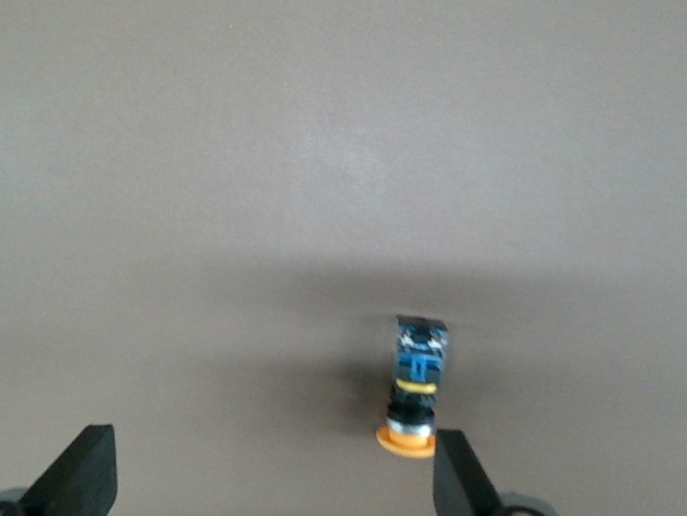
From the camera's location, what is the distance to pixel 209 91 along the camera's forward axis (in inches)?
14.15

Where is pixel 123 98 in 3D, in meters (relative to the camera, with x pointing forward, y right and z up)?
(0.365, -0.151, 0.110)

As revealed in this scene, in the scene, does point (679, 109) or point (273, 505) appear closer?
point (679, 109)

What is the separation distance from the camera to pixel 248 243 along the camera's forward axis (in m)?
0.366

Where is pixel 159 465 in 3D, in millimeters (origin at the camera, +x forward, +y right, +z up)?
(384, -131, -147)

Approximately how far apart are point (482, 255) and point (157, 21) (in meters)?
0.266

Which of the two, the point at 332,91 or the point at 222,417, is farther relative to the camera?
the point at 222,417

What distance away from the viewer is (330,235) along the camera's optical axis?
36.1 centimetres

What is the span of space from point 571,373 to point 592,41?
0.208 meters

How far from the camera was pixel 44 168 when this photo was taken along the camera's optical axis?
37.3 cm

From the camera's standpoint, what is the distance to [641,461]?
1.170 feet

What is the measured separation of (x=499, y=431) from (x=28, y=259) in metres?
0.346

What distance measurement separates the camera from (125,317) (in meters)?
0.377

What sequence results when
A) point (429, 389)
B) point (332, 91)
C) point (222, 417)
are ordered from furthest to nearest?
point (222, 417) > point (332, 91) > point (429, 389)

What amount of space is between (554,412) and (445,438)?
0.808 feet

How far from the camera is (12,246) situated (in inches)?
14.96

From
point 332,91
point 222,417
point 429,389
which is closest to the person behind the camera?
point 429,389

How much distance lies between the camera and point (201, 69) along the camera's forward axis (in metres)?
0.359

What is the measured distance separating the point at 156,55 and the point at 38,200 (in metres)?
0.132

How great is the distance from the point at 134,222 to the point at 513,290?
257 millimetres

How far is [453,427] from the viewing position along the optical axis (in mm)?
365

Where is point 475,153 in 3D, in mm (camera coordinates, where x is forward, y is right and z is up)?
(349, 83, 66)

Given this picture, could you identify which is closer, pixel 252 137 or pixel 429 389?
pixel 429 389
